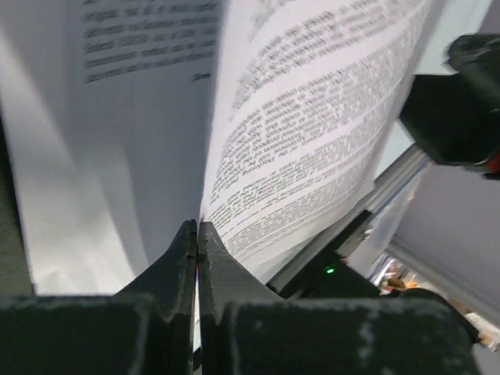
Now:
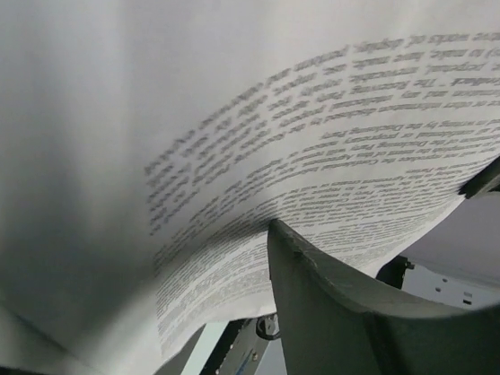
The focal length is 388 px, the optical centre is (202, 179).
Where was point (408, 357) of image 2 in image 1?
on the gripper
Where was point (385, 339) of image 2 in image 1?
on the gripper
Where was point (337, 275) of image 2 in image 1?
on the gripper
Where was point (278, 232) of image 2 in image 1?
on the gripper
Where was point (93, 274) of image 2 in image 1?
on the gripper
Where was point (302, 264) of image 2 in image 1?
on the gripper
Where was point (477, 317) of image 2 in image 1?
on the gripper
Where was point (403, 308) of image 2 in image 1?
on the gripper
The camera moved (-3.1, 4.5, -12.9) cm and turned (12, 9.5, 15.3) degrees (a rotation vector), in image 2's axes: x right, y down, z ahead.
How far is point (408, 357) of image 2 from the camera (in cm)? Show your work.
In image 1: it moves with the camera, so can't triangulate
Depth by eye: about 5.2 cm
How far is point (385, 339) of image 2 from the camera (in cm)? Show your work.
In image 1: it moves with the camera, so can't triangulate
Depth by eye: about 5.4 cm
